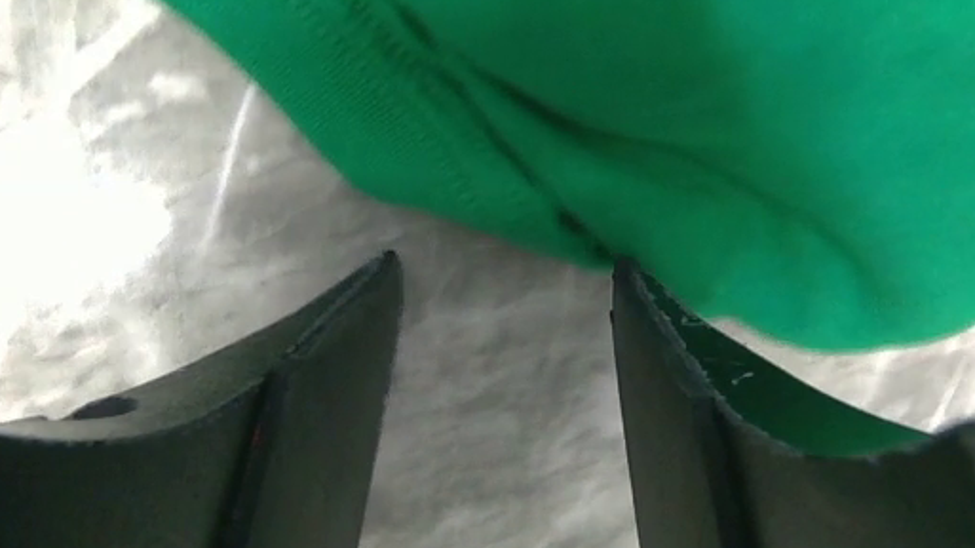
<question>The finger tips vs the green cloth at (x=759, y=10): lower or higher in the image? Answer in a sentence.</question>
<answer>In the image, the finger tips appear lower than the green cloth at (x=759, y=10).</answer>
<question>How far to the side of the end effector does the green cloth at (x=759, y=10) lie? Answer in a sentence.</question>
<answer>Relative to the jaws, the side-to-side position of the green cloth at (x=759, y=10) is 4.2 centimetres right.</answer>
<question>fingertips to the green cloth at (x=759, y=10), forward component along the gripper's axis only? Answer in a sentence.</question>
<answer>Only counting the approach direction, the green cloth at (x=759, y=10) is forward of the fingertip plane by 1.5 centimetres.</answer>
